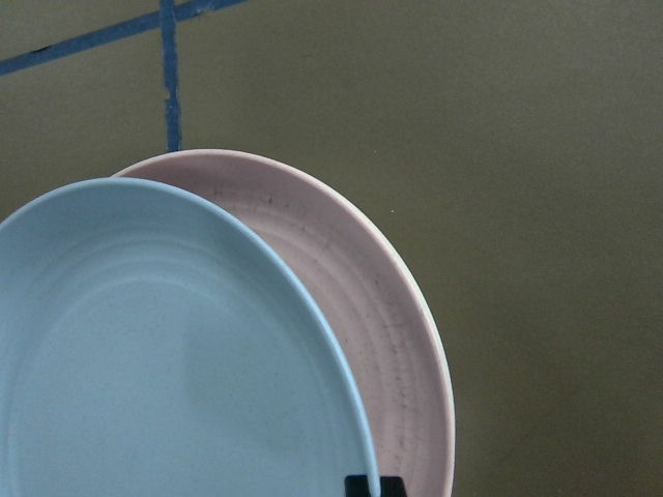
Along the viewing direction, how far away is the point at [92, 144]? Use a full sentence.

Judging by eye, the point at [92, 144] is 28.2 centimeters from the camera.

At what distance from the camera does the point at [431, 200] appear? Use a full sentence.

Along the camera's viewing axis, the point at [431, 200] is 21.6 centimeters out.

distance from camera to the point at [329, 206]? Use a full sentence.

The point at [329, 206] lies at roughly 21.1 centimeters from the camera.

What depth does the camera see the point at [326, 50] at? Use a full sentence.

Along the camera's viewing axis, the point at [326, 50] is 23.6 centimeters out.

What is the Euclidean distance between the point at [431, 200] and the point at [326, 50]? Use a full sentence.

The estimated distance from the point at [326, 50] to the point at [431, 200] is 9.2 centimeters.

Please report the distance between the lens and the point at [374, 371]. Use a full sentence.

From the viewpoint of this photo, the point at [374, 371] is 21.0 centimeters away.

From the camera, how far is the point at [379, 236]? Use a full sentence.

From where the picture was taken, the point at [379, 236] is about 20.6 centimeters away.

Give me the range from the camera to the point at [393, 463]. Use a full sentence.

The z-distance from the camera to the point at [393, 463] is 20.5 centimeters.

